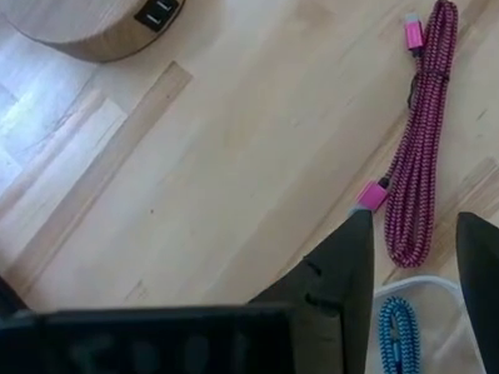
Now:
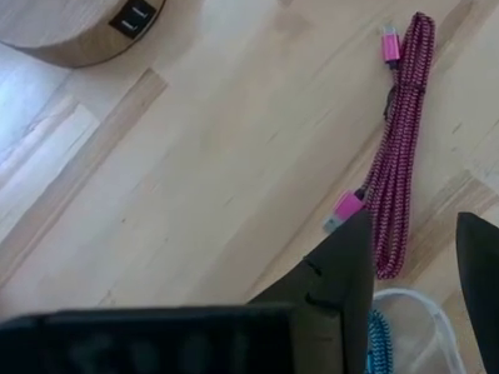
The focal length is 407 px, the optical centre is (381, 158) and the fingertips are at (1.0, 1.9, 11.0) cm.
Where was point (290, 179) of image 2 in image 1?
[314, 169]
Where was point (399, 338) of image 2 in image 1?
[424, 326]
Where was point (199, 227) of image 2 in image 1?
[223, 219]
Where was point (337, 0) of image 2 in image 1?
out of view
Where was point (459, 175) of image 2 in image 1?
[484, 163]
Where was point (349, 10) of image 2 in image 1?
out of view
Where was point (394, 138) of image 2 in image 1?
[418, 126]
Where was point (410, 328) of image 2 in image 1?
[436, 316]
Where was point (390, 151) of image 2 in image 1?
[415, 140]
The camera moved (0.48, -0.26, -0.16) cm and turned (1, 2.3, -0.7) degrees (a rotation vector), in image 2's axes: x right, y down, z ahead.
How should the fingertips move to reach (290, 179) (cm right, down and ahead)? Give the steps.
Same point in image 1: (314, 169)
Lens distortion: small
With the camera's turn undone = (314, 169) rotated by (-1, -2.3, 0.7) degrees = (297, 175)
Disparity in x = 297 − 290 = 7 px, too small to triangulate
Depth by eye ≈ 26.9 cm
Right of the camera = (x − centre x) × depth ÷ focal length = (290 − 381) × 26.9 ÷ 407 = -6.0 cm
Down from the camera = (y − centre y) × depth ÷ focal length = (179 − 158) × 26.9 ÷ 407 = 1.4 cm
Offset = (right, down, depth) − fingertips = (-6.0, 1.4, 26.9) − (1.0, 1.9, 11.0) = (-7.0, -0.5, 15.9) cm
Between the fingers? no
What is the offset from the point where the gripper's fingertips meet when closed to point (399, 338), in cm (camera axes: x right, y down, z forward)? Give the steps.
Same point in image 1: (424, 326)
Lens distortion: small
With the camera's turn undone = (424, 326) rotated by (-1, -2.3, 0.7) degrees = (406, 334)
Disparity in x = 406 − 399 = 7 px, too small to triangulate
Depth by eye ≈ 24.8 cm
Right of the camera = (x − centre x) × depth ÷ focal length = (399 − 381) × 24.8 ÷ 407 = 1.1 cm
Down from the camera = (y − centre y) × depth ÷ focal length = (338 − 158) × 24.8 ÷ 407 = 11.0 cm
Offset = (right, down, depth) − fingertips = (1.1, 11.0, 24.8) − (1.0, 1.9, 11.0) = (0.1, 9.1, 13.8) cm
Between the fingers? no
